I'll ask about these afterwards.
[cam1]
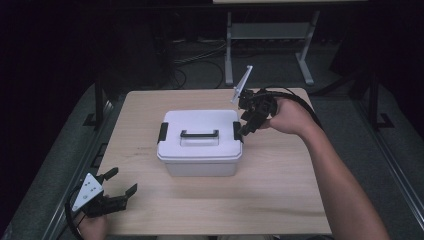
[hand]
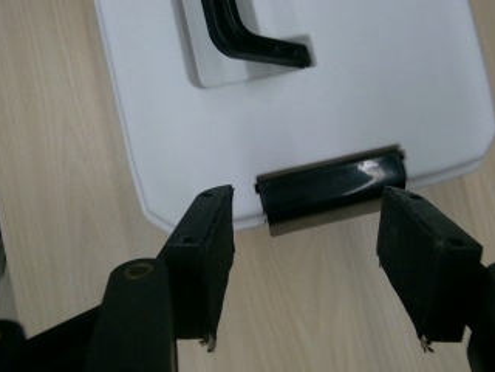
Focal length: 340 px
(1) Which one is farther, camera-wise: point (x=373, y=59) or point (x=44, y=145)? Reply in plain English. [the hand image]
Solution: Farther: point (x=44, y=145)
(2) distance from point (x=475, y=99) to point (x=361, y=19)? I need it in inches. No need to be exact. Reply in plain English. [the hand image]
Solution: Straight line: 3 in.
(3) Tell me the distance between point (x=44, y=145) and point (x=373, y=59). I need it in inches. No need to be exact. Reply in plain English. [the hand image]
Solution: It's about 11 in.
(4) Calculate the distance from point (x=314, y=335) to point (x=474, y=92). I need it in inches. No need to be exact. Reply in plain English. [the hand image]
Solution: Approximately 9 in.
